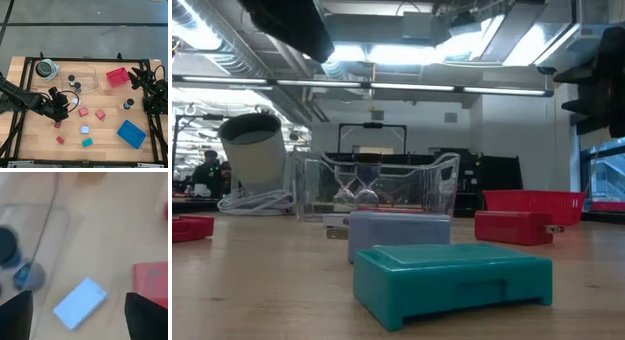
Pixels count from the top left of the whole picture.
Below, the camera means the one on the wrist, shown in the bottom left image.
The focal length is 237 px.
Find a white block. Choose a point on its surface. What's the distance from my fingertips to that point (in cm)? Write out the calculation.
Where the fingertips would meet: at (78, 302), depth ~ 11.0 cm
White block: at (80, 302), depth ~ 29.1 cm
Ahead = object depth - fingertip depth = 29.1 - 11.0 = 18.1 cm
Right of the fingertips ~ 1.9 cm
Down from the fingertips ~ 3.2 cm
Total distance = sqrt(ahead**2 + right**2 + down**2) = sqrt(18.1**2 + 1.9**2 + 3.2**2) = 18.5 cm
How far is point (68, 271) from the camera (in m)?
0.332
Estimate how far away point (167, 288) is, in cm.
26.0
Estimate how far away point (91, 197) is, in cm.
38.1
